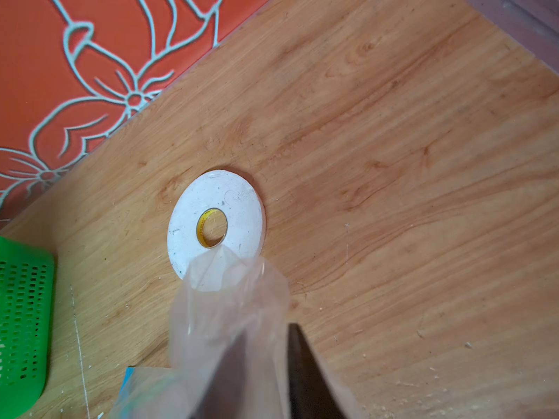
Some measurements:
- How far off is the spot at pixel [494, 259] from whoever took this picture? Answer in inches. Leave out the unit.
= 6.9
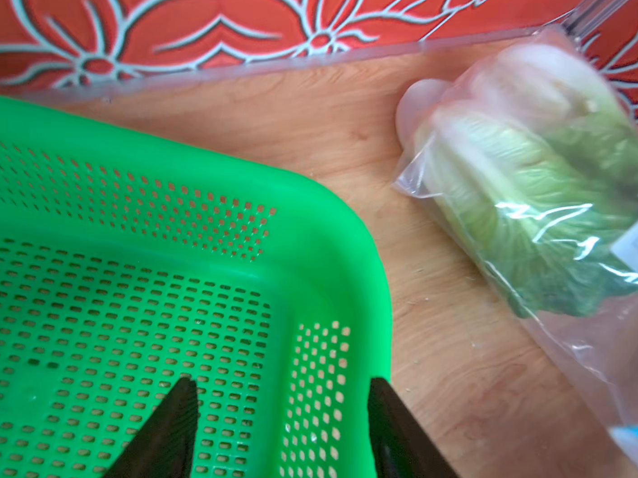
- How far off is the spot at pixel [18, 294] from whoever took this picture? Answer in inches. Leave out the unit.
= 7.2
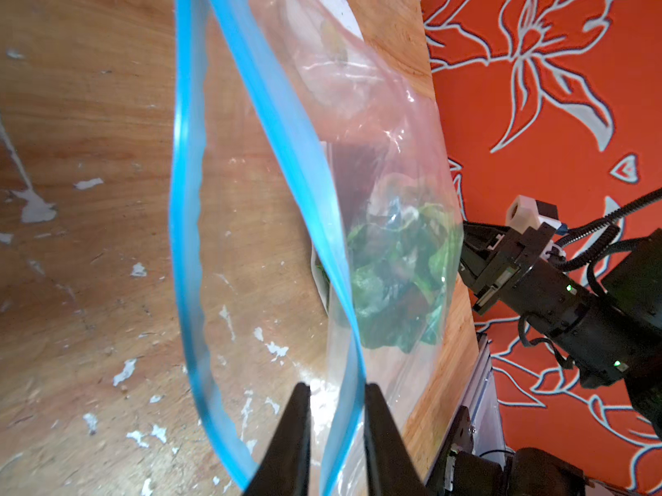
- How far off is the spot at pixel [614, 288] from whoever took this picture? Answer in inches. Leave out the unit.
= 9.3
